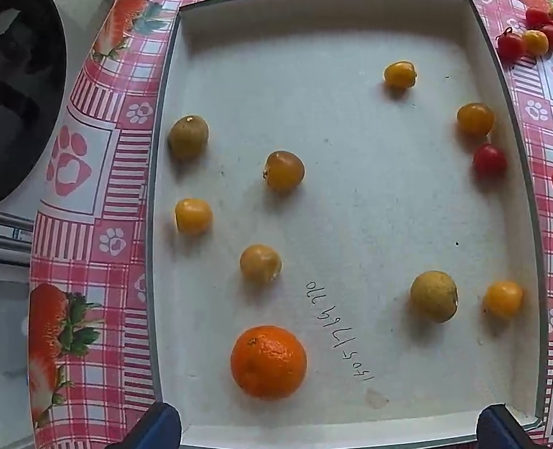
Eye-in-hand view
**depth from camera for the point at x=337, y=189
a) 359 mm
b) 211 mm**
b) 211 mm

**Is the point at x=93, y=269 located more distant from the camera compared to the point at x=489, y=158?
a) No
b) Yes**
b) Yes

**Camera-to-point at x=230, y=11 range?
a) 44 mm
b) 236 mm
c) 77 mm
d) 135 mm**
b) 236 mm

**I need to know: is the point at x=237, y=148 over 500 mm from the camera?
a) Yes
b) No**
b) No

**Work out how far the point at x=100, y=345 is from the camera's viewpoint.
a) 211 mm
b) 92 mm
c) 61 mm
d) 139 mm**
a) 211 mm

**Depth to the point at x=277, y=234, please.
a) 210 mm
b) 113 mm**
a) 210 mm

